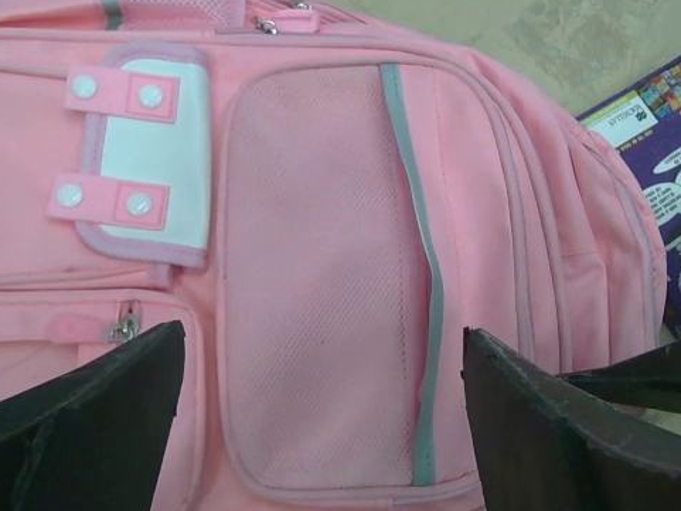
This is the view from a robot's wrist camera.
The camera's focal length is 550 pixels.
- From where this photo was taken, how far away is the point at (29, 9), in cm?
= 32.8
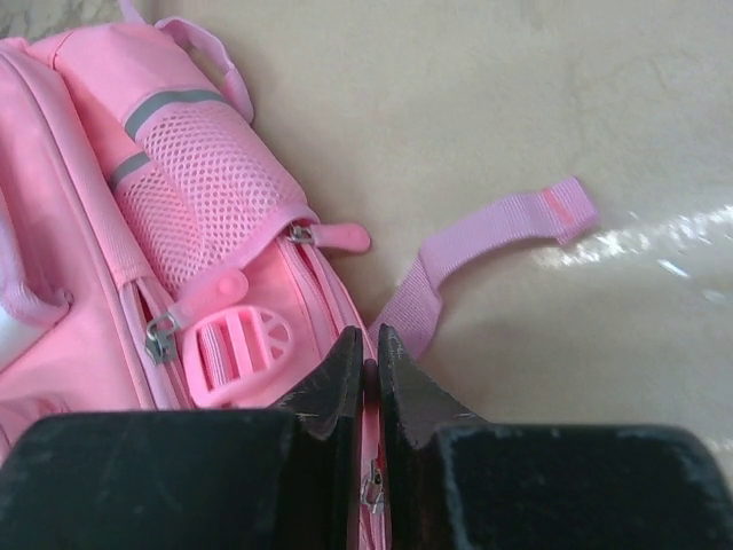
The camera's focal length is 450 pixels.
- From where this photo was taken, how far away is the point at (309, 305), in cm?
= 15.7
